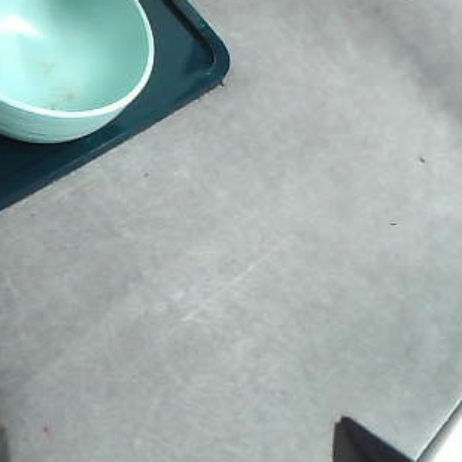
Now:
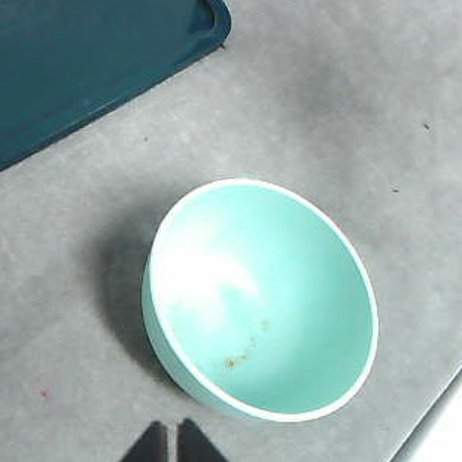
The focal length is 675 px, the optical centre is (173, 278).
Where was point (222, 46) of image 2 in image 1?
[221, 84]
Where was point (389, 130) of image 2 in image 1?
[386, 164]
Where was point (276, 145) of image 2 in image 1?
[274, 180]
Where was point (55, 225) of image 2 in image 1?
[58, 261]
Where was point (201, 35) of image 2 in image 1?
[201, 73]
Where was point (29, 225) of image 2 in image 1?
[31, 261]
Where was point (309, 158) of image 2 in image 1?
[307, 193]
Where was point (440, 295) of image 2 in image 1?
[438, 328]
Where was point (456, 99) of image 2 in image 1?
[451, 133]
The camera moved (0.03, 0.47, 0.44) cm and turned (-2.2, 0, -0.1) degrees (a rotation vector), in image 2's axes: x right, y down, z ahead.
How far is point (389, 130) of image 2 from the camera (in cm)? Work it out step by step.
Match in image 1: (386, 164)
Lens distortion: small
With the camera's turn undone = (386, 164) rotated by (2.2, 0, 0.1) degrees = (388, 138)
Parallax in y = 138 − 130 = 8 px, too small to triangulate
Depth ≈ 48.1 cm
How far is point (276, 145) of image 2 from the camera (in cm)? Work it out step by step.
Match in image 1: (274, 180)
Lens distortion: small
With the camera's turn undone = (274, 180) rotated by (2.2, 0, 0.1) degrees = (275, 154)
Parallax in y = 154 − 145 = 9 px, too small to triangulate
Depth ≈ 43.1 cm
